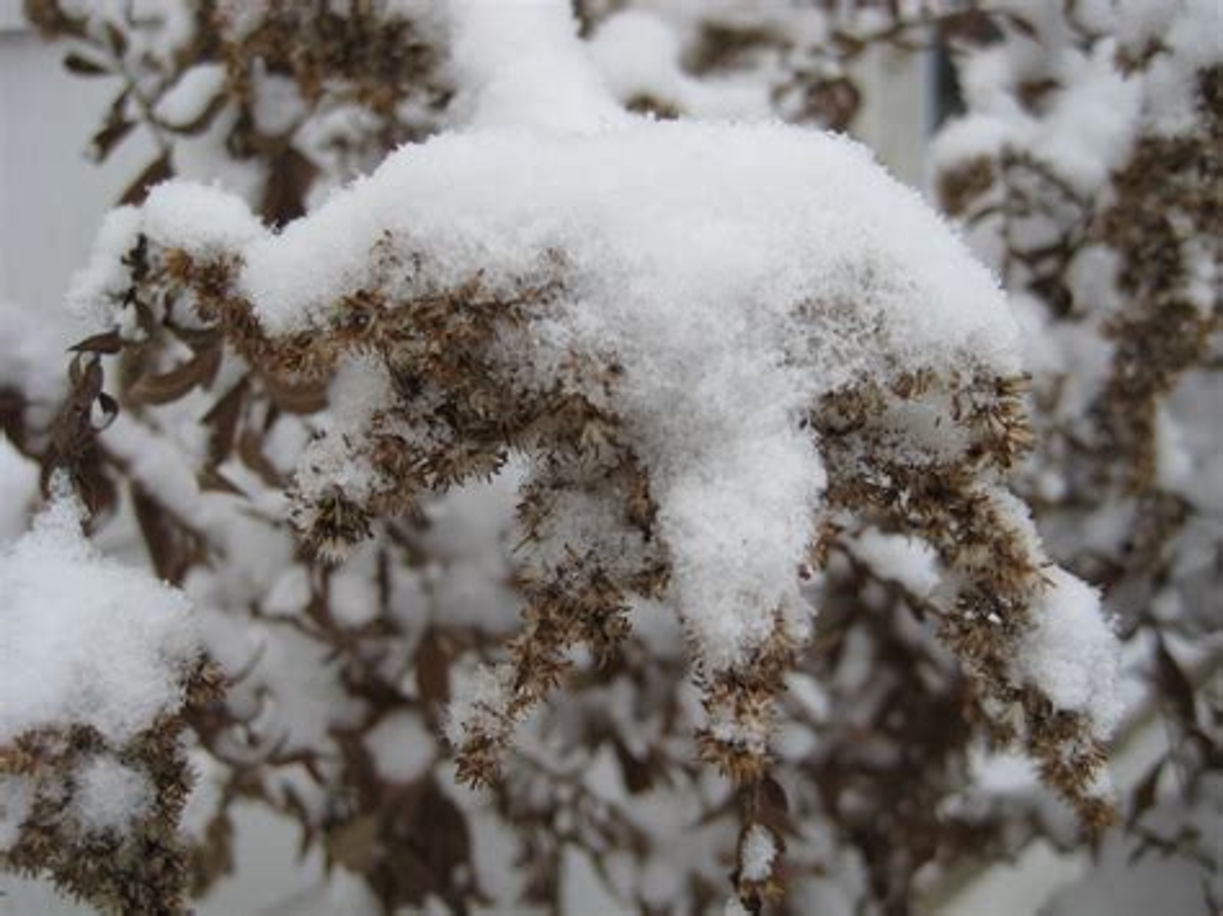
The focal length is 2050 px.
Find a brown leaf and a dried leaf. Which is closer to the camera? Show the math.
Brown leaf: pixel (163, 535), depth ≈ 41.2 cm
Dried leaf: pixel (179, 380), depth ≈ 35.7 cm
Depths: 35.7 < 41.2
Closer: dried leaf
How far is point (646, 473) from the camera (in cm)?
28.0
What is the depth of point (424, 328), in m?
0.275
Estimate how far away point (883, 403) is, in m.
0.279
